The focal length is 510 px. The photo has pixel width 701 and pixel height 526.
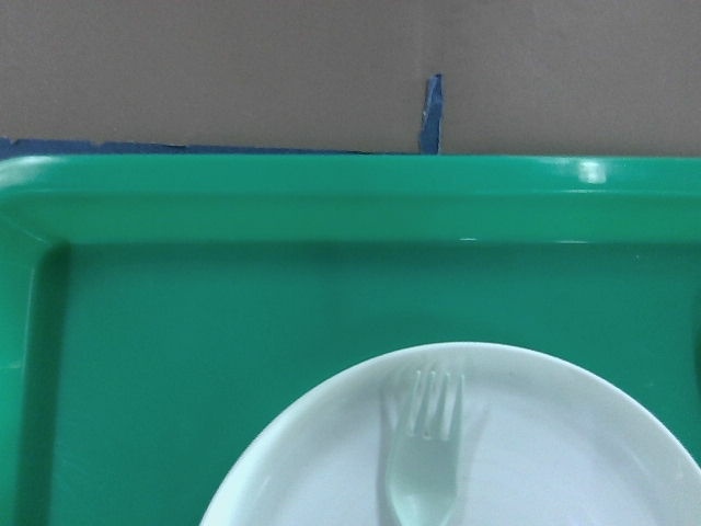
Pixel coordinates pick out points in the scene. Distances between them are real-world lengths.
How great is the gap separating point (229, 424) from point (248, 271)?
58mm

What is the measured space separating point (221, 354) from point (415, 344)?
75 millimetres

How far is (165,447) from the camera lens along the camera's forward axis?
0.187 meters

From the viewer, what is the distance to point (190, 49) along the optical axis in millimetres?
215

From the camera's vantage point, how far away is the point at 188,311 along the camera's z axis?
0.643 ft

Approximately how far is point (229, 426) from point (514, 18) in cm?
20.9

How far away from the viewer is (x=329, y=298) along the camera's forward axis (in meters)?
0.199

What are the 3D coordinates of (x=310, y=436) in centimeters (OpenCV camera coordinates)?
(-1.4, 6.0, 17.7)

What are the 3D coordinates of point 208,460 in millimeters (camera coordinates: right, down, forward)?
(-52, 72, 187)

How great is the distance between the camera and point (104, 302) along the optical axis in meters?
0.195

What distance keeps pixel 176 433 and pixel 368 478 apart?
0.238ft

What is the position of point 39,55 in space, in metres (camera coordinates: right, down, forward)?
(-0.131, -0.088, 0.213)

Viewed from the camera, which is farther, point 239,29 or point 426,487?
point 239,29

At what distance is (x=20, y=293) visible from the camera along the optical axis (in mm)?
185

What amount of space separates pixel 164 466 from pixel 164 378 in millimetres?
32

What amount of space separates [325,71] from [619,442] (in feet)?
0.608

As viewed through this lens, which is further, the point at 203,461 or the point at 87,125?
the point at 87,125

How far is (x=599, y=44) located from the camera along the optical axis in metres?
0.224

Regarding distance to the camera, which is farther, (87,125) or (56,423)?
(87,125)

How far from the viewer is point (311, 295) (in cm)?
19.9

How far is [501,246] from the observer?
20.5 cm
